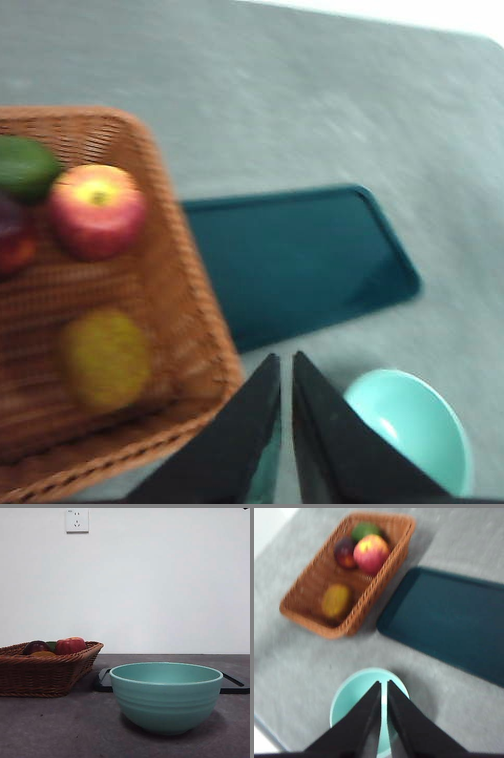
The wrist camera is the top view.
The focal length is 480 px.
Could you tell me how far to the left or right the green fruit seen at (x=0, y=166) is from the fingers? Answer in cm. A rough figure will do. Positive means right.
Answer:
-21
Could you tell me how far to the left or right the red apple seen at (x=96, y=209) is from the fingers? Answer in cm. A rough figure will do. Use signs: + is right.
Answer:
-14
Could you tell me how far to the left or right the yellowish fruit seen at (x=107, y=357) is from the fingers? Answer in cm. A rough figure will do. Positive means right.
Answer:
-12
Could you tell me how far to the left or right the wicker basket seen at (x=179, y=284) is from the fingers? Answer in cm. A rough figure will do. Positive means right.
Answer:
-9
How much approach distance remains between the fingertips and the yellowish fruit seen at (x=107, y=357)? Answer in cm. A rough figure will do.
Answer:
17
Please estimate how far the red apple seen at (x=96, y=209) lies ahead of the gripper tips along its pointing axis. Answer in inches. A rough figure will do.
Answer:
9
